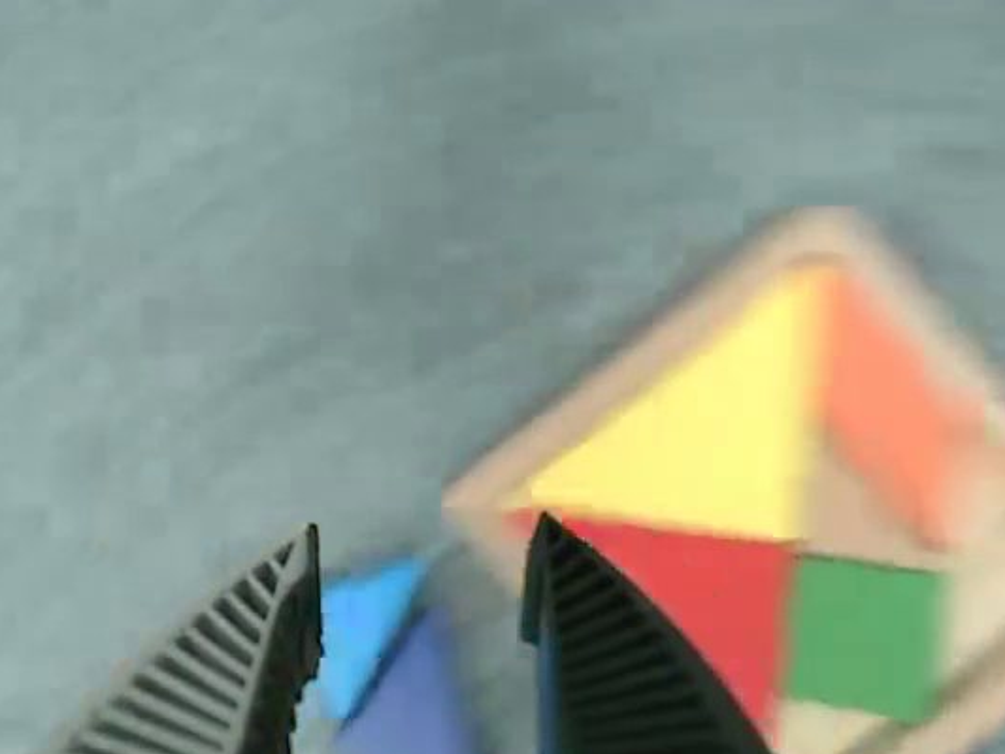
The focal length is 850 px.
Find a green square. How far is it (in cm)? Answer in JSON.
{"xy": [866, 626], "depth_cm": 19.9}
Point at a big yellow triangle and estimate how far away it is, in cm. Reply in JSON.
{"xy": [709, 451], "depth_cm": 20.1}
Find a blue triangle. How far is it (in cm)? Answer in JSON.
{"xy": [408, 739], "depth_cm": 20.6}
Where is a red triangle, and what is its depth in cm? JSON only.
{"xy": [719, 587], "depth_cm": 20.0}
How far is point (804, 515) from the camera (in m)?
0.200
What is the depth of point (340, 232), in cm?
21.5
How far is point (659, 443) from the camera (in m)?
0.202
